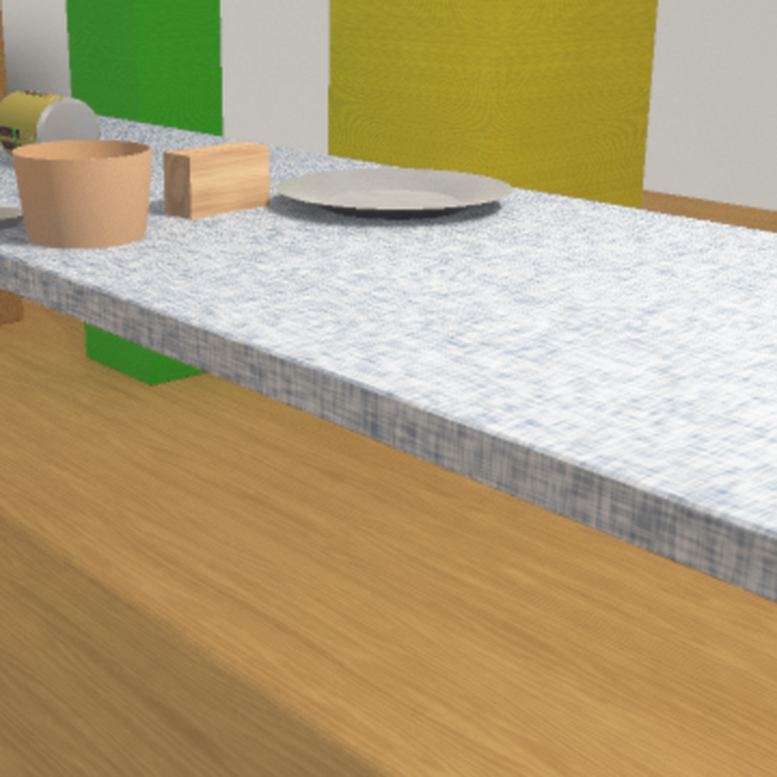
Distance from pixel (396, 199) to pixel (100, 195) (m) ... 0.305
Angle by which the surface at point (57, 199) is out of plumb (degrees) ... 6
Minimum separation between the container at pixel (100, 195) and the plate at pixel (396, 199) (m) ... 0.130
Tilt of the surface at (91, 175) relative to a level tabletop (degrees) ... 85
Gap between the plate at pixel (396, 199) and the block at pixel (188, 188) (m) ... 0.006
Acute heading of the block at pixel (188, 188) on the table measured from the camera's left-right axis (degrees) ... 48
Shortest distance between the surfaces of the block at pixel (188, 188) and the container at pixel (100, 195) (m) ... 0.050
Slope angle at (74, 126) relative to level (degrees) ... 90
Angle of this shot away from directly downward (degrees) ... 71
